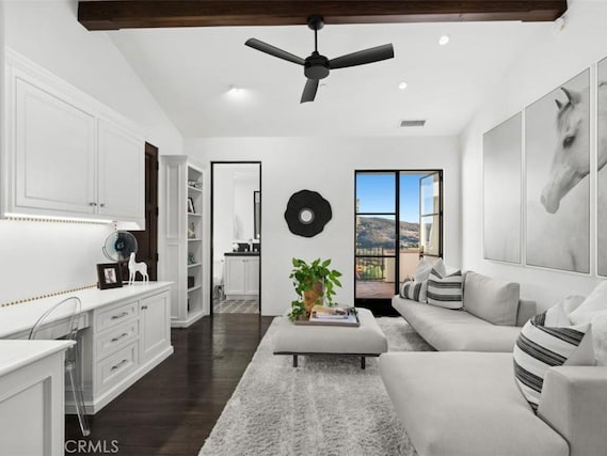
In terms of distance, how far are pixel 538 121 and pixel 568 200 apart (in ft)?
2.85

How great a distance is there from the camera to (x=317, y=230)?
5238mm

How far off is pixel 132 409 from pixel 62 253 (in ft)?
4.54

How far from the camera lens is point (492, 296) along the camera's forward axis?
3.19 meters

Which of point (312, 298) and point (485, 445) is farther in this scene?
point (312, 298)

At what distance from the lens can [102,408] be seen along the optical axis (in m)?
2.49

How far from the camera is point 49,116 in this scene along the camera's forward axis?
234 centimetres

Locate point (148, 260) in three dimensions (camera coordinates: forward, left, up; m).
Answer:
(4.35, 1.93, -0.40)

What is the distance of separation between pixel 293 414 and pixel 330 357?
1.09 m

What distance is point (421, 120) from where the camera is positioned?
15.8 ft

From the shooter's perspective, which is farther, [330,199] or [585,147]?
[330,199]

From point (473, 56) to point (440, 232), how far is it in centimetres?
251

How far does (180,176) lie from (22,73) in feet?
8.17

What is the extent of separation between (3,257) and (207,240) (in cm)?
299

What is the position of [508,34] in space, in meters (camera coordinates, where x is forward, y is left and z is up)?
(3.32, -2.02, 1.90)

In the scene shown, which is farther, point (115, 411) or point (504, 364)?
point (115, 411)

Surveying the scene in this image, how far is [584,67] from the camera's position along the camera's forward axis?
8.51 ft

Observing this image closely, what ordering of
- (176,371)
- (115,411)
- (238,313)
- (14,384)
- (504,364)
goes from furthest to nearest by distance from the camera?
(238,313) → (176,371) → (115,411) → (504,364) → (14,384)

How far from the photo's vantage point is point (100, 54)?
3429 millimetres

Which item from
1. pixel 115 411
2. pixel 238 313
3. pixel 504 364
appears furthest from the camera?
pixel 238 313

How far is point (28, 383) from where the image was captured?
1192 millimetres

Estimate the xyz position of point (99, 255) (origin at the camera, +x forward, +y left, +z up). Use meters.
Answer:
(3.36, 1.95, -0.27)

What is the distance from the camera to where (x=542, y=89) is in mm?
3125
